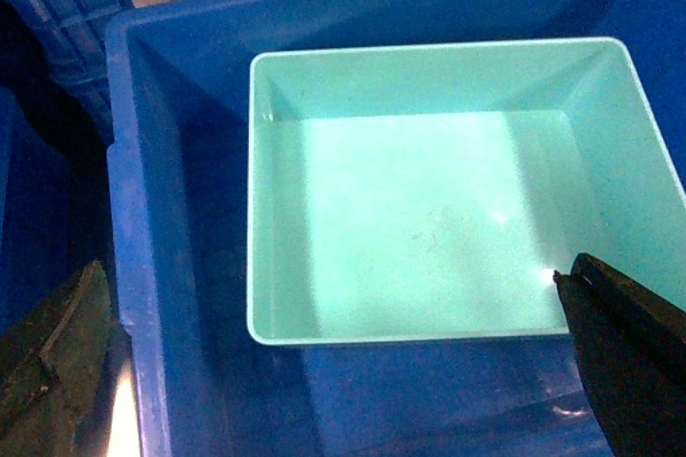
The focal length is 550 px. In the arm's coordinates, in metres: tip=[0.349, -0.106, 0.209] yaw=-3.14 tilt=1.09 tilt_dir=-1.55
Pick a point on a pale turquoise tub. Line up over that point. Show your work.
Pale turquoise tub: pixel (452, 190)
Where the gripper would land: (334, 448)
Gap right in the image: about 0.122 m
Gap up in the image: about 0.212 m
Image right, in the arm's axes = (cos(yaw), sin(yaw)) = (cos(-3.14), sin(-3.14)) = (-1.000, -0.002)
Image up, in the arm's axes = (-sin(yaw), cos(yaw)) = (0.002, -1.000)
Move = gap right * image right + gap up * image up = 0.122 * (-1.000, -0.002) + 0.212 * (0.002, -1.000) = (-0.122, -0.212) m
Goal = tip + move = (0.349, -0.106) + (-0.122, -0.212) = (0.227, -0.318) m
Length of the move = sqrt((-0.122)^2 + (-0.212)^2) = 0.245 m
Lined up already (within 0.02 m)? 0.245 >= 0.02, so no
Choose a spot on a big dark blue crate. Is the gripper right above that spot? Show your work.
Big dark blue crate: pixel (149, 230)
Where the gripper would land: (334, 448)
Gap right in the image: about -0.106 m
Gap up in the image: about 0.109 m
Image right, in the arm's axes = (cos(yaw), sin(yaw)) = (cos(-3.14), sin(-3.14)) = (-1.000, -0.002)
Image up, in the arm's axes = (-sin(yaw), cos(yaw)) = (0.002, -1.000)
Move = gap right * image right + gap up * image up = -0.106 * (-1.000, -0.002) + 0.109 * (0.002, -1.000) = (0.106, -0.109) m
Goal = tip + move = (0.349, -0.106) + (0.106, -0.109) = (0.455, -0.215) m
Length of the move = sqrt(0.106^2 + (-0.109)^2) = 0.152 m
Lined up (within 0.02 m)? 0.152 >= 0.02, so no
